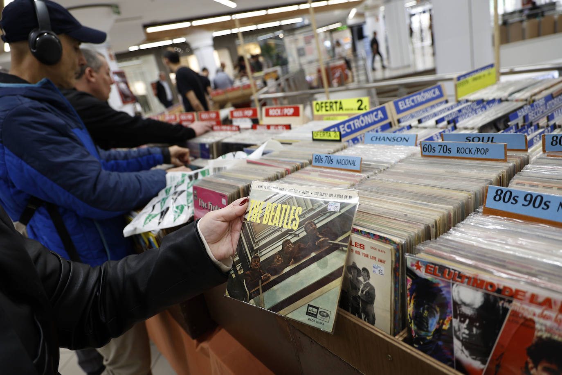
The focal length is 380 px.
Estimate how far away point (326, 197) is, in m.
0.57
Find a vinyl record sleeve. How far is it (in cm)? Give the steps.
Position in the image: (293, 251)
Endpoints: (282, 315), (306, 186)
Size in the image = sqrt((306 - 282)**2 + (315 - 186)**2) = 131 px
True size ~ 19.5 cm
Depth = focal length * true size / size in the image = 380 * 19.5 / 131 = 56.6 cm
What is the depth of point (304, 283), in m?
0.56
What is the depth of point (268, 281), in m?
0.59
